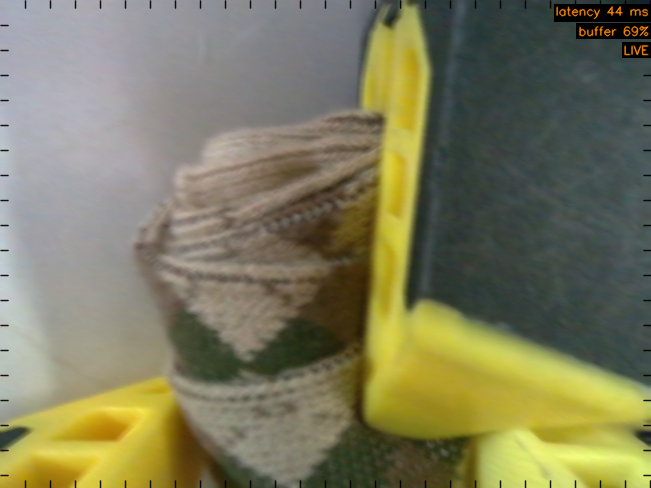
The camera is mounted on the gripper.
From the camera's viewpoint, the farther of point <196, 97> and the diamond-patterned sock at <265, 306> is point <196, 97>.
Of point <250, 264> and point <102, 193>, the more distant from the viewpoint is point <102, 193>.
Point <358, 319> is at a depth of six centimetres.
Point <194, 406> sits six centimetres from the camera.
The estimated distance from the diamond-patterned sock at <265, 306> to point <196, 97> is six centimetres.
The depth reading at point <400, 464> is six centimetres.
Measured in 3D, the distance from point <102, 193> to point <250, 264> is four centimetres.
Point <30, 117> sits seven centimetres from the camera.
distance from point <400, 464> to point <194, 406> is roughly three centimetres
